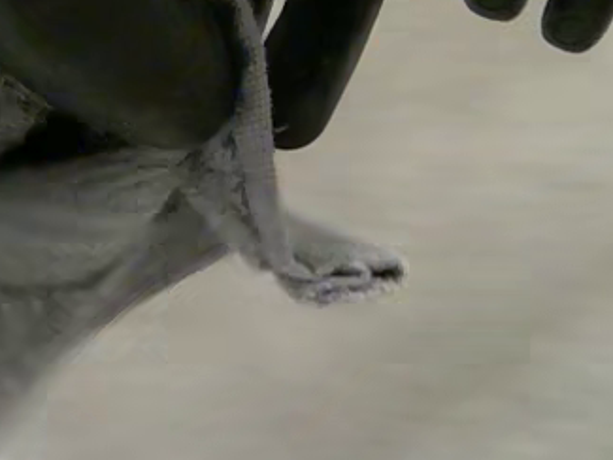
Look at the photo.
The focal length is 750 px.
How far is pixel [478, 281] to pixel [291, 206] (cm)? 18.3 centimeters
depth from camera for pixel [602, 364]
I need it in cm. Roughly 56.1 centimeters.
distance camera pixel [423, 274]
I need it in cm. About 62.8 centimeters.
Am I right that pixel [291, 206] is closer to the camera than pixel [566, 359], or not? (Y/N) N
